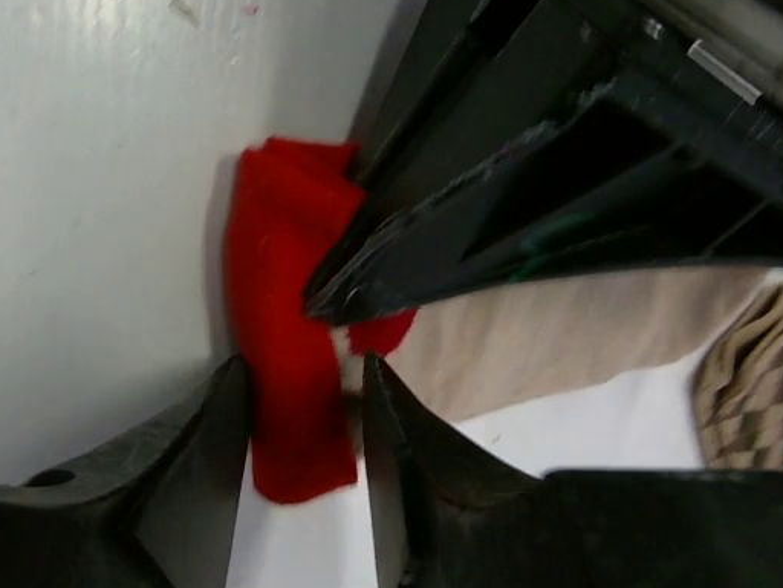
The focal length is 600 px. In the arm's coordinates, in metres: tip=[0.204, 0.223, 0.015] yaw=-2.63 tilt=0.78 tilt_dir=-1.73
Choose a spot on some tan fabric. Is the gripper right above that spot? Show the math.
Tan fabric: pixel (750, 374)
Spot straight below the gripper: (304, 368)
Gap right in the picture ≈ 0.247 m
Gap up in the picture ≈ -0.061 m
Picture right, in the arm's axes = (cos(yaw), sin(yaw)) = (cos(-2.63), sin(-2.63)) = (-0.872, -0.490)
Picture up, in the arm's axes = (-sin(yaw), cos(yaw)) = (0.490, -0.872)
Move = gap right × picture right + gap up × picture up = 0.247 × (-0.872, -0.490) + (-0.061) × (0.490, -0.872) = (-0.245, -0.068) m
Goal = tip + move = (0.204, 0.223) + (-0.245, -0.068) = (-0.041, 0.155) m
Distance to move = √((-0.245)² + (-0.068)²) = 0.254 m
Lined up (within 0.02 m)? 0.254 ≥ 0.02, so no
